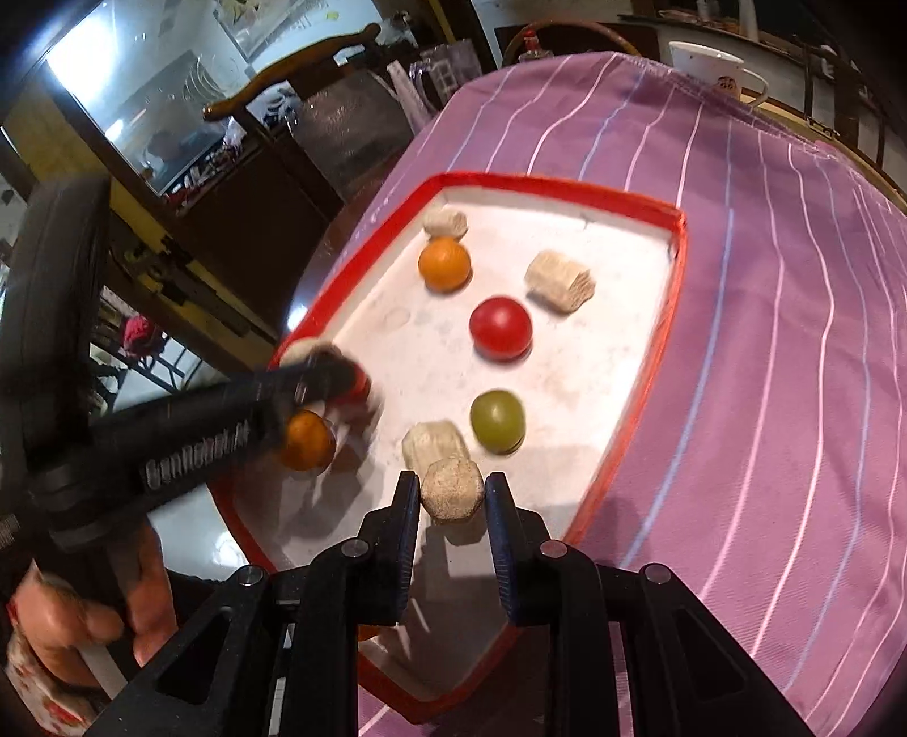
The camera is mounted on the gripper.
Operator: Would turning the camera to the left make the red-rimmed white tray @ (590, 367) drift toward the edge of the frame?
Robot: Yes
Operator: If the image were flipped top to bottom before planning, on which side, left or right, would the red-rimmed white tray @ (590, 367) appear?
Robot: Right
